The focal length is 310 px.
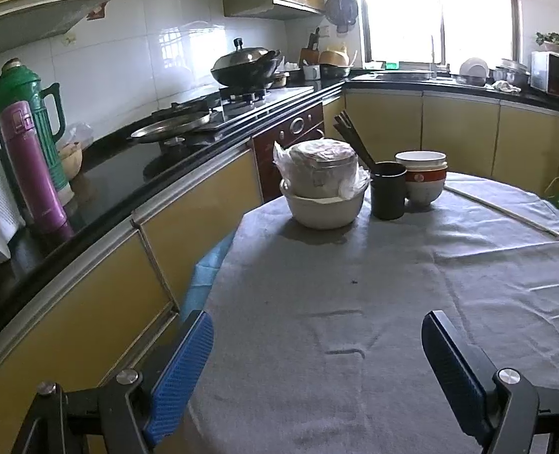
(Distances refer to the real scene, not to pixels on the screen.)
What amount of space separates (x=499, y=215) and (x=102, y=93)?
1.27 m

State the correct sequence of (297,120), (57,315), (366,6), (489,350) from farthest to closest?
(366,6), (297,120), (57,315), (489,350)

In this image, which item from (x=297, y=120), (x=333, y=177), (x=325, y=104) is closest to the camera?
(x=333, y=177)

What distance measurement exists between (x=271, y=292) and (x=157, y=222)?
0.890ft

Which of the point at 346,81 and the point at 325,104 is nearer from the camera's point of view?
the point at 325,104

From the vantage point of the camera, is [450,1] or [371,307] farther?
[450,1]

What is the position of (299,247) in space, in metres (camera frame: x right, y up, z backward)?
(0.037, -0.038, -0.576)

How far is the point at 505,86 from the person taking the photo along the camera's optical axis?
1.19 m

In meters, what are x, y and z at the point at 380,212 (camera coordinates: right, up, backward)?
(0.210, 0.031, -0.616)

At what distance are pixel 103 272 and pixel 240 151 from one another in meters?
0.48

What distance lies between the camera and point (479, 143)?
4.343 feet

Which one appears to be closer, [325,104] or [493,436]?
[493,436]

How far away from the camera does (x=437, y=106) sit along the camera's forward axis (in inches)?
53.18

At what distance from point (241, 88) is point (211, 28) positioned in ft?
1.64

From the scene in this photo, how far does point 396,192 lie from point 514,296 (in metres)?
0.31

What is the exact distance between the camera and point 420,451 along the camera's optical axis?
231 mm

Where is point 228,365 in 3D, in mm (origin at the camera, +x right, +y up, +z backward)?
(-70, -181, -371)

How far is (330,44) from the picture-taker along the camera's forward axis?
1.85 m

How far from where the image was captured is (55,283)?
0.38 meters

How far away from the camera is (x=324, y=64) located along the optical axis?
5.709ft

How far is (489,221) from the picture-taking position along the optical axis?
1.785 feet

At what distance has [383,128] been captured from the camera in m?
1.55

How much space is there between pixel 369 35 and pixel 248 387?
89.05 inches
